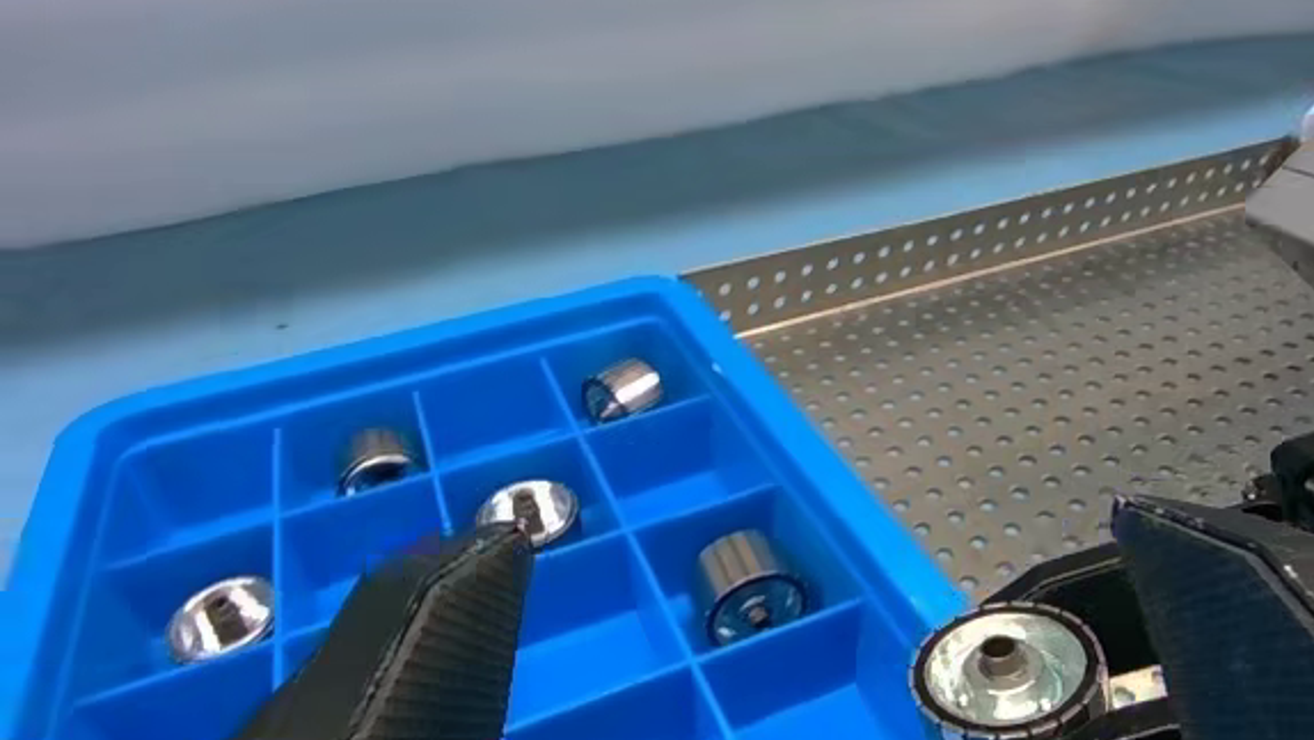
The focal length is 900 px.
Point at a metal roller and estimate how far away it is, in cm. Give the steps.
Pixel: (749, 592)
Edges: (702, 598), (789, 569)
Span in the image = √((789 − 702)² + (598 − 569)²) = 92 px
Real span ≈ 2.7 cm
Distance from the camera = focal length × real span / span in the image = 900 × 2.7 / 92 = 26.4 cm
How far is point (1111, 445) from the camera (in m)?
0.359
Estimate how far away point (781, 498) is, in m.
0.284
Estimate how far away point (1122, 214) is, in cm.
51.4
